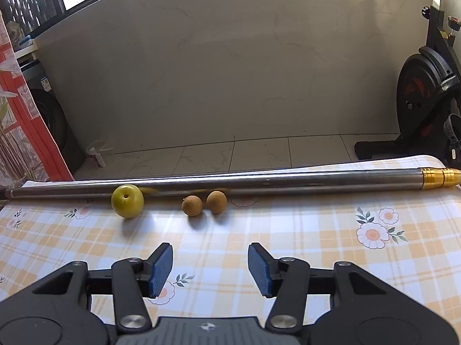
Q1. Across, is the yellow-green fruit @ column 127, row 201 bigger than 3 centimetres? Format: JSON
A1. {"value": true}

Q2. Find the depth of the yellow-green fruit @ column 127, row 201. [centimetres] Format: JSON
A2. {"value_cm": 33.4}

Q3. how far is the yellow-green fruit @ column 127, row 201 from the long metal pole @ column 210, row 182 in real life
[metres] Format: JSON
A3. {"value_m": 0.115}

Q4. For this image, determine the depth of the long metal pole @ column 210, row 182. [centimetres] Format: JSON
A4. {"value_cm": 34.1}

